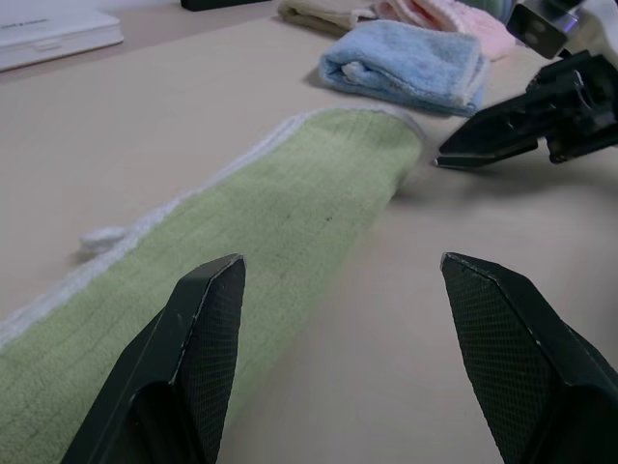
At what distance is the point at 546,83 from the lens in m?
0.232

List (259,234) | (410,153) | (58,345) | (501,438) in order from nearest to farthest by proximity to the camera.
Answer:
(501,438), (58,345), (259,234), (410,153)

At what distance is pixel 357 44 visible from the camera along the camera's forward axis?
0.381m

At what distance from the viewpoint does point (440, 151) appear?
25.9 cm

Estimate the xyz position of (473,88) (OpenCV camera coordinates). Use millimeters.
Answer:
(152, -135, 349)

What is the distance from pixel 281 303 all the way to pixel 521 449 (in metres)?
0.113

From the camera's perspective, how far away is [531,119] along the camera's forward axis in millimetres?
231

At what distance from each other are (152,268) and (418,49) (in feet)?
1.174

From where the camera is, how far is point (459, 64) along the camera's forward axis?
1.220 ft

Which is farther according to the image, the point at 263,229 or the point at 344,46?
the point at 344,46

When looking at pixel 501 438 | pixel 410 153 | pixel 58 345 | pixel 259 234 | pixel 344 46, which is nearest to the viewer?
pixel 501 438

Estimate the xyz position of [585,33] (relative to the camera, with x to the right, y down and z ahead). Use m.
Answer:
(0.169, -0.123, 0.230)

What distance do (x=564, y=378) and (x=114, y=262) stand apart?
0.173 meters

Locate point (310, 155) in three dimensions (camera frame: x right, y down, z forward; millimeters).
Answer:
(1, -51, 245)

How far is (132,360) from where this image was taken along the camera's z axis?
0.203ft

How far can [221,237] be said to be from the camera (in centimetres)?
18.8

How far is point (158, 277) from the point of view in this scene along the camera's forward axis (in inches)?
6.58

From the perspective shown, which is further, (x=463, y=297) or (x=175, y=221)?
(x=175, y=221)

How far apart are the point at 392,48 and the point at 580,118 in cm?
21.8

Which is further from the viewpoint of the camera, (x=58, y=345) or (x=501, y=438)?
(x=58, y=345)

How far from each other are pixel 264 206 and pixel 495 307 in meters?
0.146

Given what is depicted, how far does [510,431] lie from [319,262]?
4.76 inches

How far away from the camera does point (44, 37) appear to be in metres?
0.412
